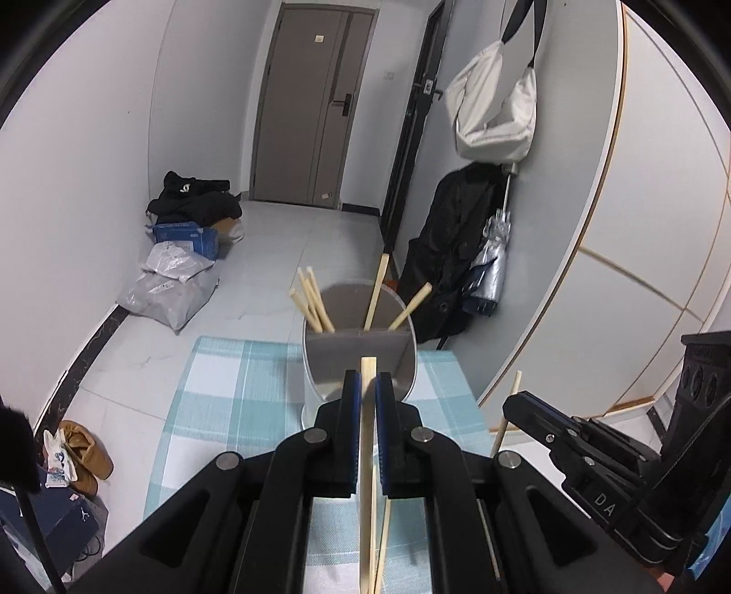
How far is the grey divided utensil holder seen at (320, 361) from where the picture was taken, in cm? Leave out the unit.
27.1
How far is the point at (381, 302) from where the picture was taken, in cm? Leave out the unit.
29.3
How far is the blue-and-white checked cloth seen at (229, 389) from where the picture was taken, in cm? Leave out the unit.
34.2
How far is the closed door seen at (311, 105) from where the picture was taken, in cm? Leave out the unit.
188.6
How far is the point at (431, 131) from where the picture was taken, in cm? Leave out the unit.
97.9
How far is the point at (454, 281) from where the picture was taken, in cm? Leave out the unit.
59.2
